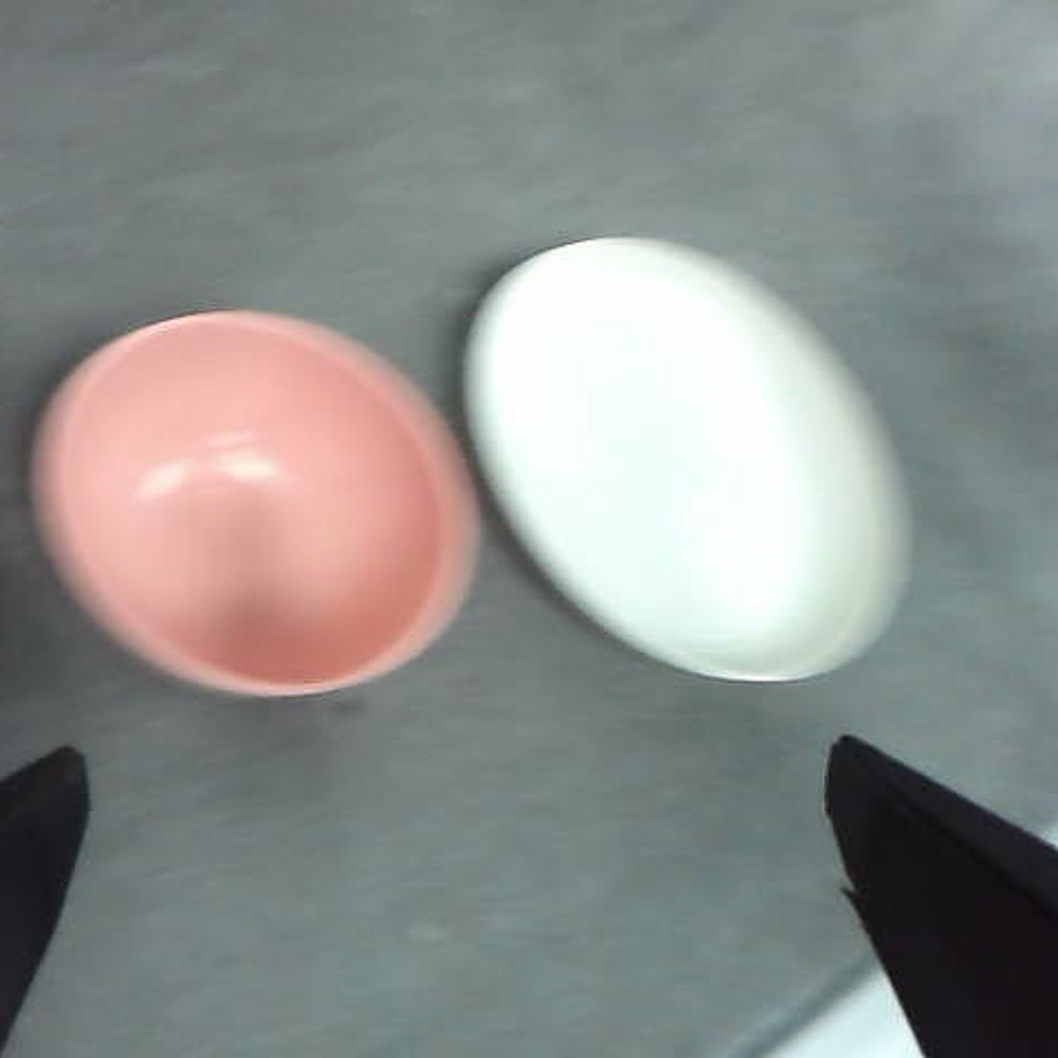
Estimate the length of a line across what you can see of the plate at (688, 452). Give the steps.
True span ≈ 21.0 cm
Edge pixels: (534, 257), (841, 666)
Apparent span = √((841 − 534)² + (666 − 257)²) = 511 px
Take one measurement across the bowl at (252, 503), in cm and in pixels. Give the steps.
True span ≈ 12.0 cm
Edge pixels: (207, 313), (302, 694)
Apparent span = √((302 − 207)² + (694 − 313)²) = 393 px
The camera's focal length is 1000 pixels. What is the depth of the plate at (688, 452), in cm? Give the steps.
Distance = focal length × true span / apparent span = 1000 × 21.0 / 511 = 41.1 cm
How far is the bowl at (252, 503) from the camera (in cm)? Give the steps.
Distance = focal length × true span / apparent span = 1000 × 12.0 / 393 = 30.5 cm
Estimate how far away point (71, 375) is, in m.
0.34
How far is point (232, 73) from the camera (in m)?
0.42
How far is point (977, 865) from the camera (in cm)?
9.0
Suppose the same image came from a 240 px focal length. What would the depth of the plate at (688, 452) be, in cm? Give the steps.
Distance = focal length × true span / apparent span = 240 × 21.0 / 511 = 9.9 cm
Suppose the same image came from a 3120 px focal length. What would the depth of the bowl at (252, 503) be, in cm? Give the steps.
Distance = focal length × true span / apparent span = 3120 × 12.0 / 393 = 95.3 cm
